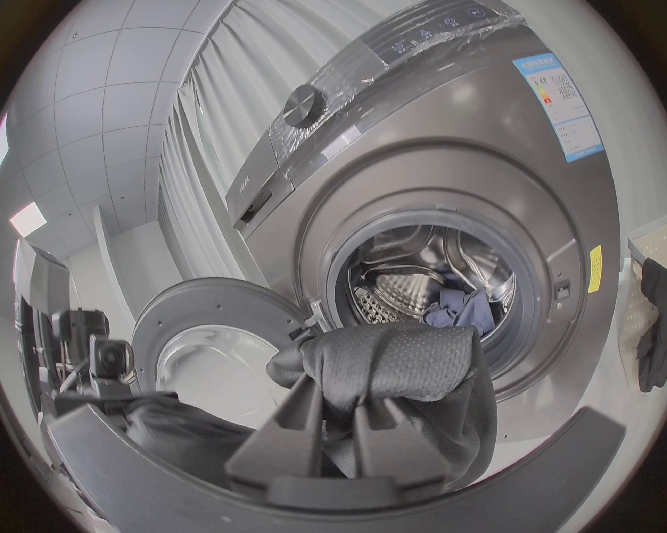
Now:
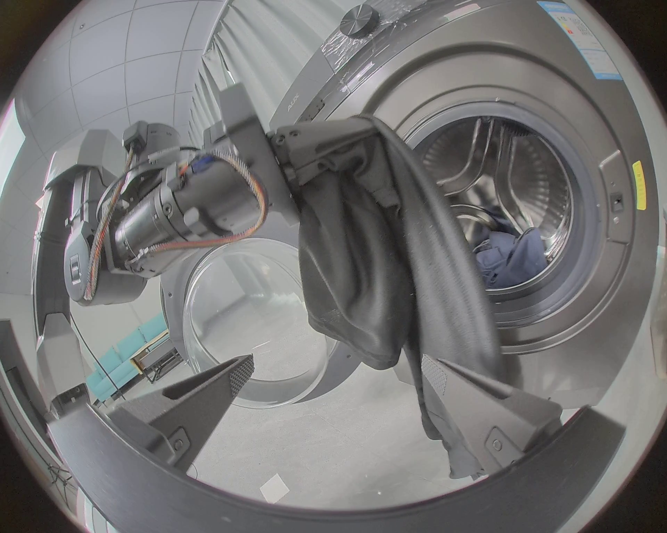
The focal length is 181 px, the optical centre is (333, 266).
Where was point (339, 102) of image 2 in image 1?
[285, 196]
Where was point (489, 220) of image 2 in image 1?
[439, 278]
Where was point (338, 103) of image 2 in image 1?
[283, 197]
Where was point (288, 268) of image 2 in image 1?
[247, 352]
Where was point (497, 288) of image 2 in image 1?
hidden
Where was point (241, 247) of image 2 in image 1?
[203, 334]
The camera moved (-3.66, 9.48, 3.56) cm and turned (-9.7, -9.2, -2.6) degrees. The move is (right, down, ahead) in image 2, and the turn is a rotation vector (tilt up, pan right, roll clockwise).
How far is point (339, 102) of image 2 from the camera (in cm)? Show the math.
Same point in image 1: (285, 196)
Lens distortion: too large to triangulate
Depth ≈ 21.5 cm
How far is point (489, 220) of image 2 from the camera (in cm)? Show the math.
Same point in image 1: (439, 278)
Lens distortion: too large to triangulate
Depth ≈ 37.9 cm
